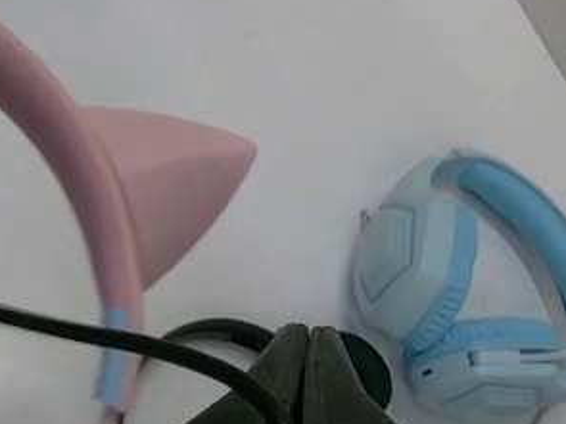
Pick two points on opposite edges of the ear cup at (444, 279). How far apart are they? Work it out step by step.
Actual size ≈ 9.7 cm
Edge pixels: (427, 349), (463, 205)
Size in the image = √((463 − 427)² + (349 − 205)²) = 148 px
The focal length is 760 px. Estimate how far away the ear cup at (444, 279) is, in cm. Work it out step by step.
Distance from the camera = focal length × actual size / size in the image = 760 × 9.7 / 148 = 49.8 cm
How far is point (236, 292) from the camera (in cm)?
50.0
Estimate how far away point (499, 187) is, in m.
0.603
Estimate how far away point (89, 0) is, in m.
0.518
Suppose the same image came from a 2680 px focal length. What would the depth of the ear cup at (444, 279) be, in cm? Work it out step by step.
Distance from the camera = focal length × actual size / size in the image = 2680 × 9.7 / 148 = 175.6 cm
